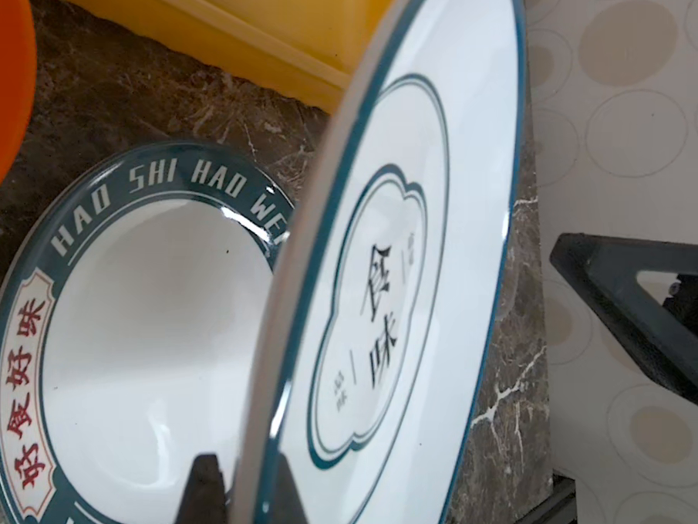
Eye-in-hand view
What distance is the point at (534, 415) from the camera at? around 67.8 centimeters
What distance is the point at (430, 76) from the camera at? around 14.4 centimeters
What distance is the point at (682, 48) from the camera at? around 70.5 centimeters
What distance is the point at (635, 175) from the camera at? around 73.4 centimeters
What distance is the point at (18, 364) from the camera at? around 18.5 centimeters
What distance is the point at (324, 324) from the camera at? around 12.2 centimeters
